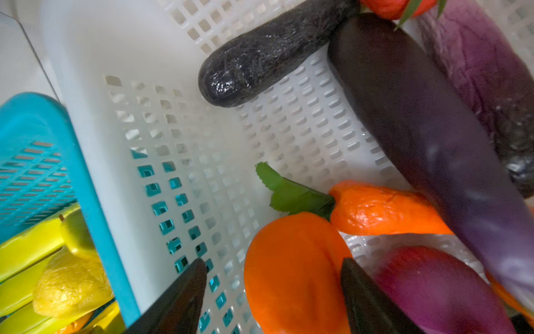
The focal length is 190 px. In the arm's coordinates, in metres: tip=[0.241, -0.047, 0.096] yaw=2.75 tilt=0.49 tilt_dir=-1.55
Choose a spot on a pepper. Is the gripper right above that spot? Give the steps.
Pepper: at (295, 283)
Where the gripper would land: (271, 269)
Offset right in the picture ~ 0.012 m
Offset up in the picture ~ 0.000 m
Picture right, in the arm's axes = (cos(yaw), sin(yaw)) = (cos(2.75), sin(2.75)) = (-0.924, 0.382)
Picture up, in the arm's axes = (-sin(yaw), cos(yaw)) = (-0.382, -0.924)
Move = offset right * picture right + offset up * picture up = 0.012 * (-0.924, 0.382) + 0.000 * (-0.382, -0.924) = (-0.011, 0.005) m
New position = tip + move = (0.241, -0.047) + (-0.011, 0.005) = (0.230, -0.042) m
Length of the move = sqrt((-0.011)**2 + 0.005**2) = 0.012 m
Lined up (within 0.02 m)? 0.012 < 0.02, so yes
